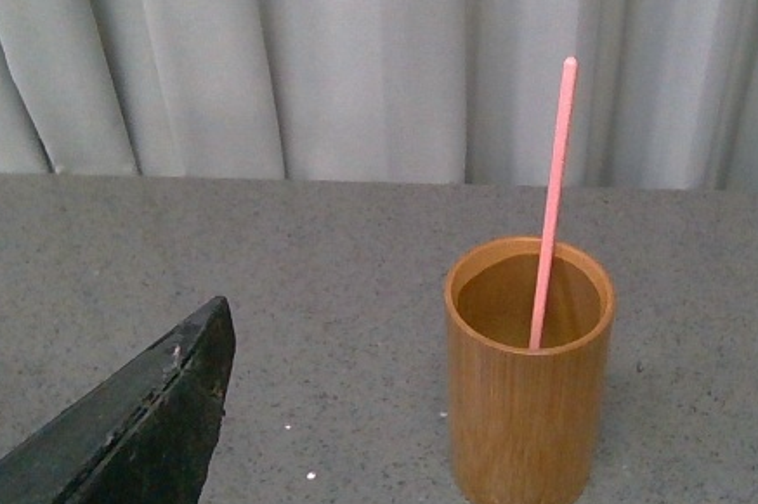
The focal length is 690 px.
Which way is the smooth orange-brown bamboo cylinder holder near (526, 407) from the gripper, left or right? Right, as far as I can tell.
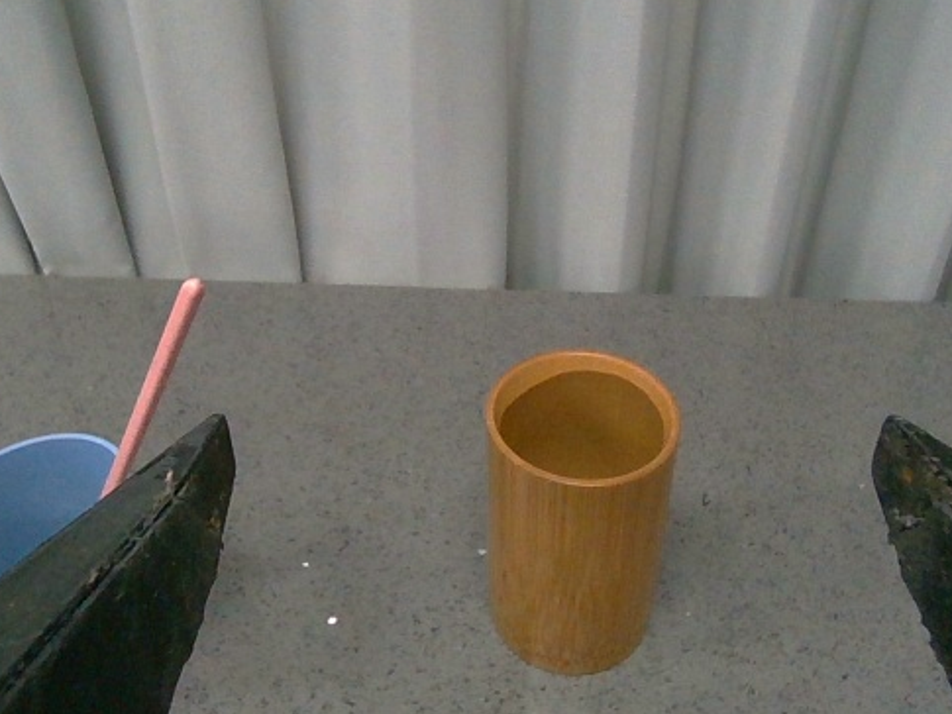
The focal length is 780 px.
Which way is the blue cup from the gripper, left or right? Left, as far as I can tell.
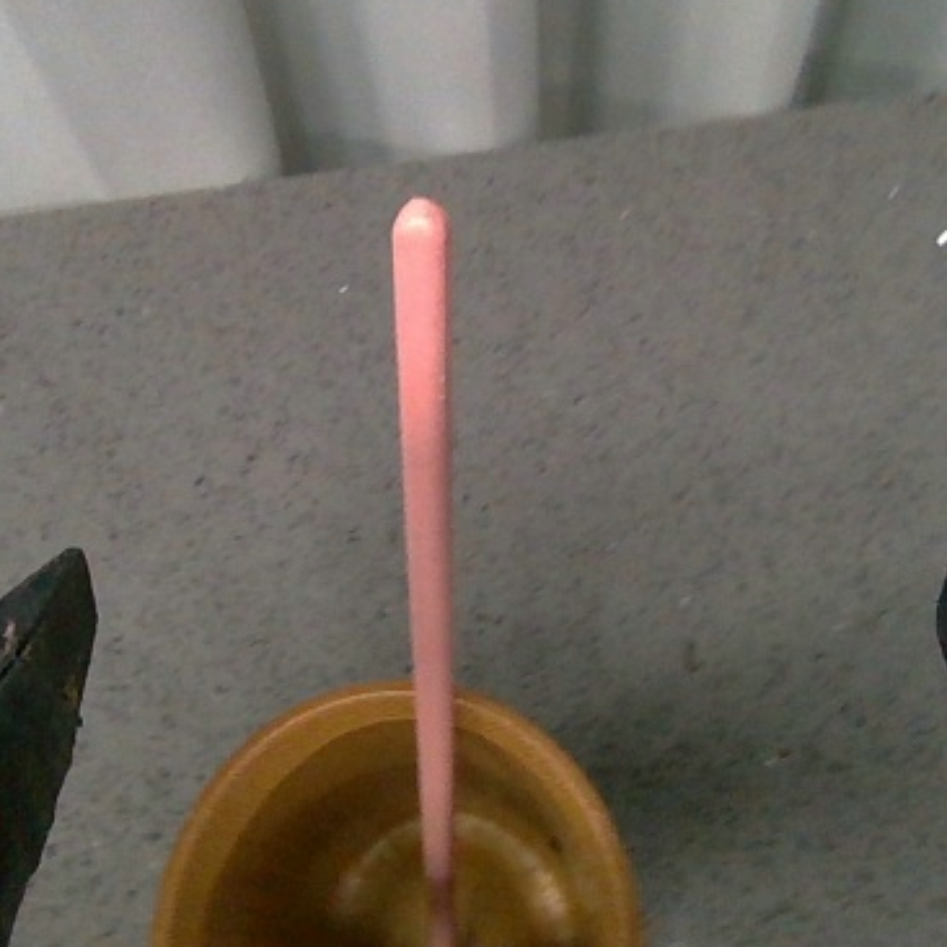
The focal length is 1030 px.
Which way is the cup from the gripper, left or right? Left, as far as I can tell.
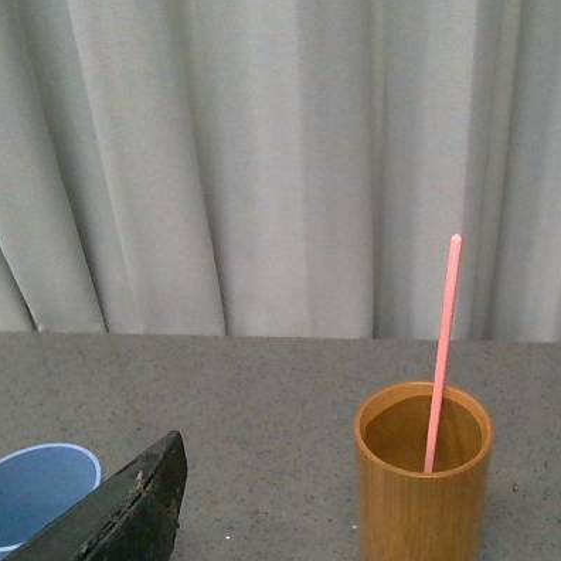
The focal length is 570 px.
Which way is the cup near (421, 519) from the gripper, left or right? Right, as far as I can tell.
